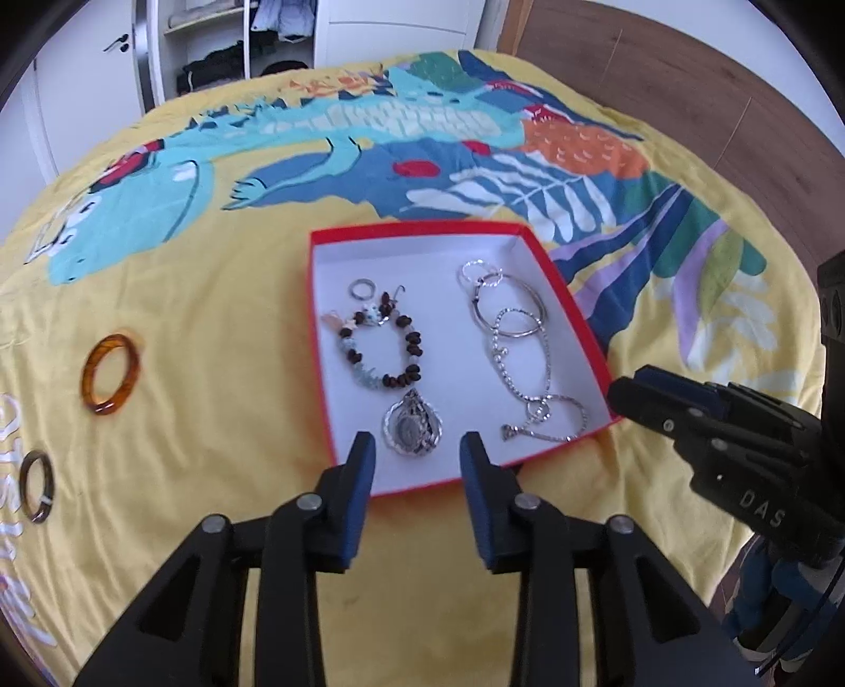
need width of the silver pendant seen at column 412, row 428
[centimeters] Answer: 4.0 cm
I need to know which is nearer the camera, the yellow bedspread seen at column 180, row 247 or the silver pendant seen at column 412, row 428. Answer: The silver pendant sits closer.
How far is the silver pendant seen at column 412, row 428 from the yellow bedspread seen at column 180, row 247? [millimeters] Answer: I get 301 mm.
